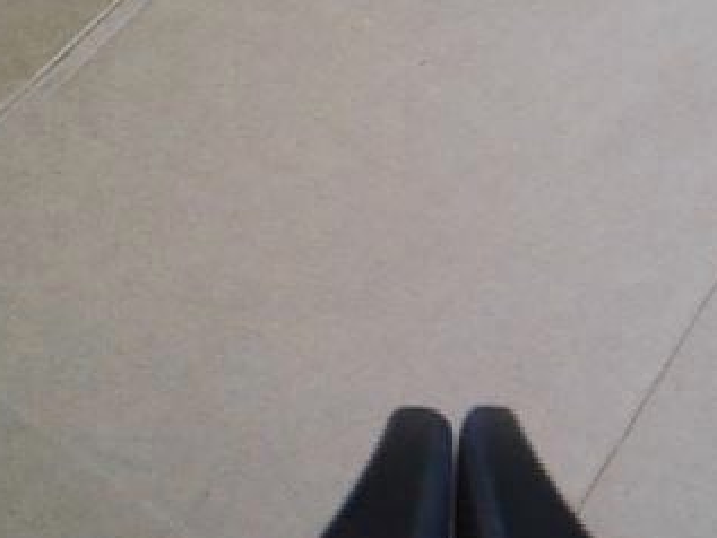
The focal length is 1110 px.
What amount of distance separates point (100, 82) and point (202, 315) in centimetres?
8.3

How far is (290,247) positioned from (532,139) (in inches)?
2.78

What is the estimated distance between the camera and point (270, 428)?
0.876 feet

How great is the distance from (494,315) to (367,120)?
6.8 centimetres

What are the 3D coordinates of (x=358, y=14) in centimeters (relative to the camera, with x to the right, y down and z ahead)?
(0.0, -7.4, 32.4)

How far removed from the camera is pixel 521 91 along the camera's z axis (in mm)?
304

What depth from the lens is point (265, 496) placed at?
26.0cm

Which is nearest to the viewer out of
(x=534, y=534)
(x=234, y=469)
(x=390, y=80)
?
(x=534, y=534)

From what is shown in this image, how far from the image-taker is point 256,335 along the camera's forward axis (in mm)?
279

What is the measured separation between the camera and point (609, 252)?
0.277 meters

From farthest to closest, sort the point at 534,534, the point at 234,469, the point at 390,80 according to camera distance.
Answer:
the point at 390,80 → the point at 234,469 → the point at 534,534

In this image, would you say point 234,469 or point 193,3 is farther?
point 193,3

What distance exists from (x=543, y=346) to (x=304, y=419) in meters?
0.059

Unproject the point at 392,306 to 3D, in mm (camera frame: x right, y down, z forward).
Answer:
(8, 9, 278)

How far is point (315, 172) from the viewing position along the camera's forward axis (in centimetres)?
29.9

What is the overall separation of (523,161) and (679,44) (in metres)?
0.059

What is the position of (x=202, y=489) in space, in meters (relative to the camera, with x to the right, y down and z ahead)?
(-0.035, 0.050, 0.263)

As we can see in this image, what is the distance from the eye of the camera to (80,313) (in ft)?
0.945

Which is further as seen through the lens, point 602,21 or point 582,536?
point 602,21

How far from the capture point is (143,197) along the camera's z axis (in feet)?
0.991

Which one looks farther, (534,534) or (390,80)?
(390,80)

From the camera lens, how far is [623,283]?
0.894ft

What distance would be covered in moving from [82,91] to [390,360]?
123mm
